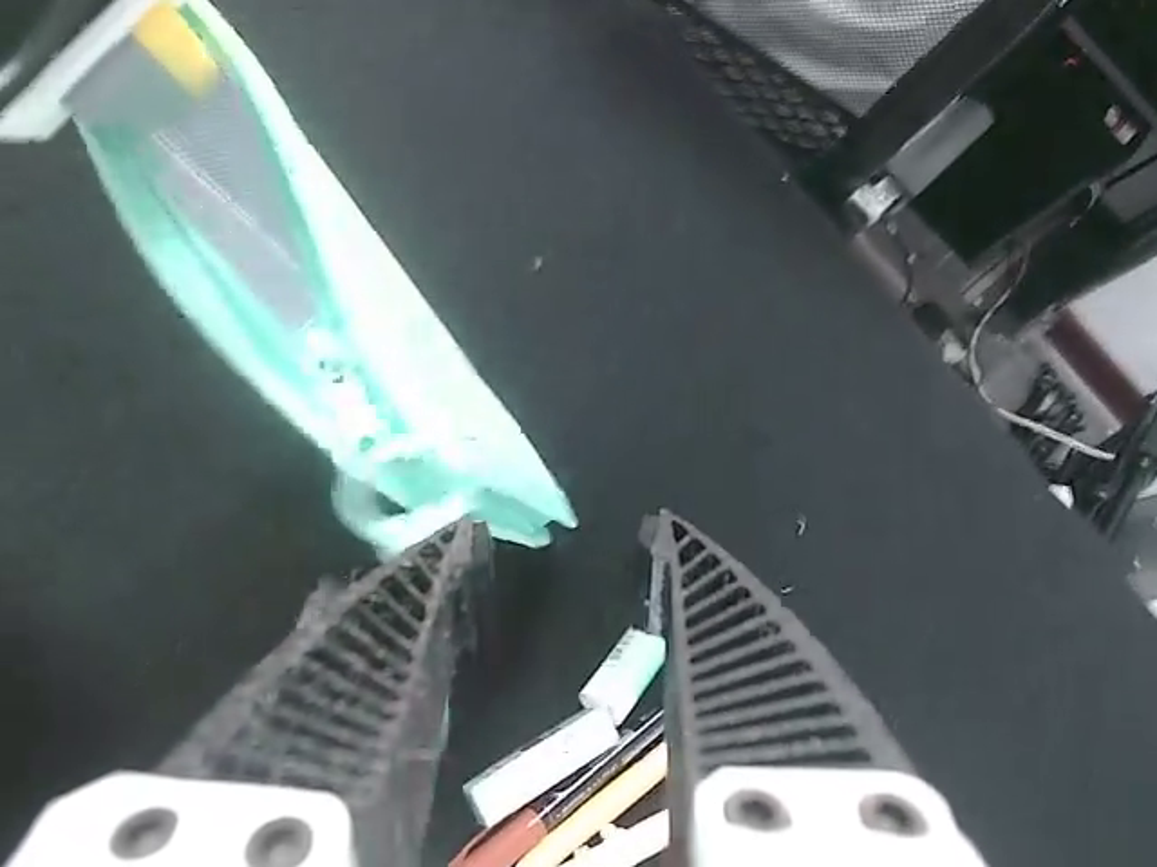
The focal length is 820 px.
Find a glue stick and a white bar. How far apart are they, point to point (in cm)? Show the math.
Glue stick: pixel (624, 672), depth ≈ 34.4 cm
White bar: pixel (539, 761), depth ≈ 31.7 cm
Difference across the image ≈ 4.3 cm
Depth difference = 34.4 − 31.7 = 2.7 cm
Distance = √(difference across the image² + depth difference²) = √(4.3² + 2.7²) = 5.1 cm
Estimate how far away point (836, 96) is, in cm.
59.5
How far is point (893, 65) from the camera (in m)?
0.556
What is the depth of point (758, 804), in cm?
7.9
